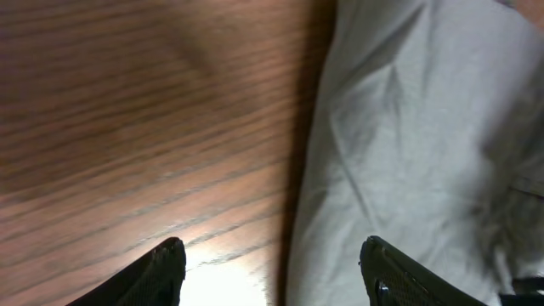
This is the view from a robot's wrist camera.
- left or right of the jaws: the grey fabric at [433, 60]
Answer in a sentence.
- Horizontally, the grey fabric at [433, 60] is offset from the gripper to the right.
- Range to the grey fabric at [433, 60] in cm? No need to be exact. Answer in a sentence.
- The grey fabric at [433, 60] appears at a camera distance of 23 centimetres.
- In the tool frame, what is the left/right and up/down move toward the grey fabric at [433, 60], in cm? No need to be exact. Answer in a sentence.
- The sideways and vertical offset from the gripper's axis to the grey fabric at [433, 60] is 14 centimetres to the right and 4 centimetres up.
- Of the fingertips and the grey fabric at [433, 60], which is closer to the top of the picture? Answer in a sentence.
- The grey fabric at [433, 60] is closer to the top edge than the fingertips.
